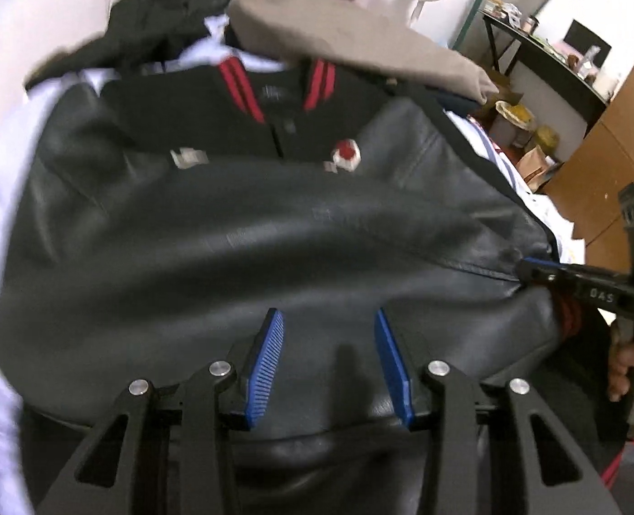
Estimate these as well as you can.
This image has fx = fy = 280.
**Find the depth of the surface at (350,216).**
18.8 cm

**Find the depth of the surface at (257,227).**
16.2 cm

**Find the depth of the surface at (322,212).**
18.2 cm

**Find the depth of the surface at (329,218).**
18.2 cm

**Find the depth of the surface at (118,169).**
16.5 cm

**Find the depth of the surface at (255,72).**
31.4 cm

**Estimate depth: the surface at (515,324).**
15.5 cm

